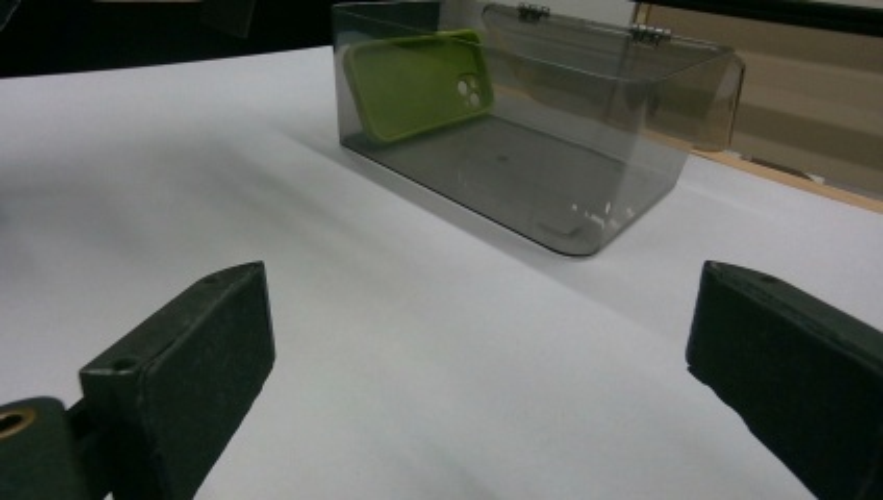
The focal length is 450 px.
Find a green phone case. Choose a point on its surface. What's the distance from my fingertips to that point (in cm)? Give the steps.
Where the fingertips would meet: at (476, 276), depth ≈ 11.2 cm
Green phone case: at (417, 84), depth ≈ 27.8 cm
Forward = object depth - fingertip depth = 27.8 - 11.2 = 16.6 cm
Right of the fingertips ≈ -2.3 cm
Down from the fingertips ≈ -10.8 cm
Distance = √(forward² + right² + down²) = √(16.6² + (-2.3)² + (-10.8)²) = 19.9 cm
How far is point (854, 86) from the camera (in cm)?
105.7
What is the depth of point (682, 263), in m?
0.26
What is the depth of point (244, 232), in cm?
25.6
